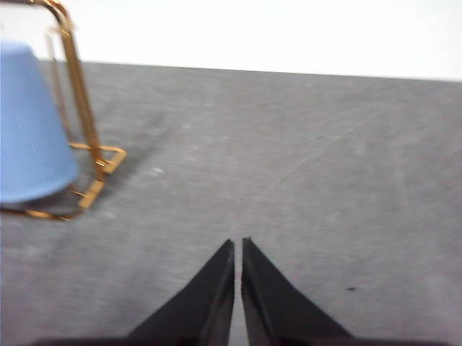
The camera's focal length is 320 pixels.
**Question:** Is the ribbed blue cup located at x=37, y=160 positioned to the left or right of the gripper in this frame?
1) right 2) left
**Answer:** 2

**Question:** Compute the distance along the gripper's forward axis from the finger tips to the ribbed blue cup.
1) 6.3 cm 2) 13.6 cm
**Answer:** 2

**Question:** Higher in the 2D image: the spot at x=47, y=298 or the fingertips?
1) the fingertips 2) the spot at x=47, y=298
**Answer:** 1

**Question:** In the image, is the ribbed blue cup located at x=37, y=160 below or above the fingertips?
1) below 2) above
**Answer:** 2

